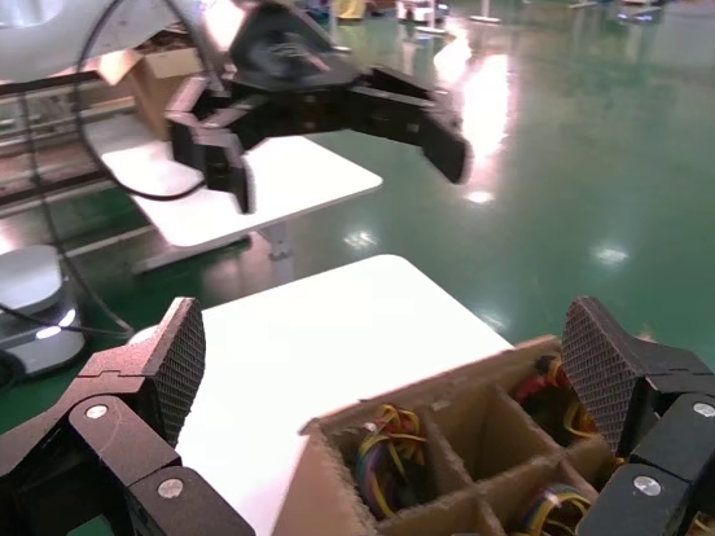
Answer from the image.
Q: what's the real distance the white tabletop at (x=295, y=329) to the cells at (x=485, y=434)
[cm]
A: That's roughly 58.3cm.
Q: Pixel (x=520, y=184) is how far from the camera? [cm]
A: Around 328.1cm.
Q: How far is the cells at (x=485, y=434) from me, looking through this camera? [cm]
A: 53.8cm.
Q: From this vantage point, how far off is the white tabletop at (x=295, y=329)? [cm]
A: It's 106.9cm away.
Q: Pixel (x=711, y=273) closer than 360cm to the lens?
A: Yes.
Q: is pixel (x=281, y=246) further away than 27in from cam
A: Yes.
